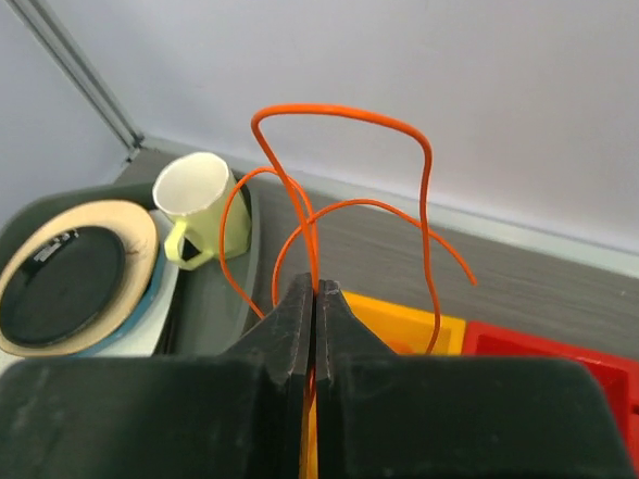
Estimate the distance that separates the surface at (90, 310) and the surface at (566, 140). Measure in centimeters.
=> 47.9
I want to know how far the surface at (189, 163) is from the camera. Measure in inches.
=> 17.9
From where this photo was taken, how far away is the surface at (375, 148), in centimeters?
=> 48.2
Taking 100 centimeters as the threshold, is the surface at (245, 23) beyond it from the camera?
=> No
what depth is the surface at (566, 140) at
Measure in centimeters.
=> 36.1
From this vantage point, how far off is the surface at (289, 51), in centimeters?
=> 42.2
